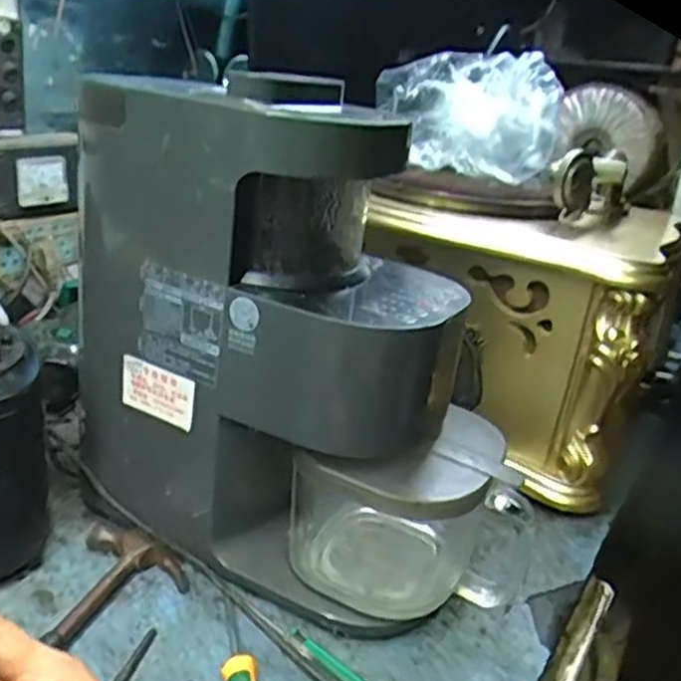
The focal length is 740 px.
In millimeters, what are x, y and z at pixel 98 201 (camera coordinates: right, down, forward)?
(-185, -106, 566)

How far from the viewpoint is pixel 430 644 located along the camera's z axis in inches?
22.82

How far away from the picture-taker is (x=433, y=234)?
2.676 ft

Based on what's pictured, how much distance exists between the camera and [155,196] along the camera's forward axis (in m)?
0.533

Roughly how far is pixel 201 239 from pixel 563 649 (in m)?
0.451

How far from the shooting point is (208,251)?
0.523 meters

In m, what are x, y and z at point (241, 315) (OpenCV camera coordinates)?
(-0.070, -0.018, 0.524)

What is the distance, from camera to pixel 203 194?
514 mm

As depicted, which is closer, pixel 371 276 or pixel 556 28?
pixel 371 276

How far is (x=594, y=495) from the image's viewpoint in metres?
0.764

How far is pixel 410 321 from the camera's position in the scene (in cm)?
51.5

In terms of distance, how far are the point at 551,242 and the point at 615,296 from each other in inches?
3.34

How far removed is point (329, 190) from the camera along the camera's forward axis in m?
0.541

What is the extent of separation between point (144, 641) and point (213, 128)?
0.368 metres

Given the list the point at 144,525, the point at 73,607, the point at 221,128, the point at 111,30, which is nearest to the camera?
the point at 221,128

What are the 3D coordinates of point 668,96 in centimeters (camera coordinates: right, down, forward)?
(57.7, -43.0, 131.9)

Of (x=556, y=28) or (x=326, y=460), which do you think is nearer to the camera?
(x=326, y=460)

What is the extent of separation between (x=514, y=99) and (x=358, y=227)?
45.5 cm

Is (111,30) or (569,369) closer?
(569,369)

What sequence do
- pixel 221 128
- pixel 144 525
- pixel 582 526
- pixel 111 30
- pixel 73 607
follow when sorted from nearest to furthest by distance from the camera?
pixel 221 128 < pixel 73 607 < pixel 144 525 < pixel 582 526 < pixel 111 30

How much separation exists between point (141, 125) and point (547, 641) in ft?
1.659

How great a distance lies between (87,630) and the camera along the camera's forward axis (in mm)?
542

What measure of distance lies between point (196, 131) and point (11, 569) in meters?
0.371
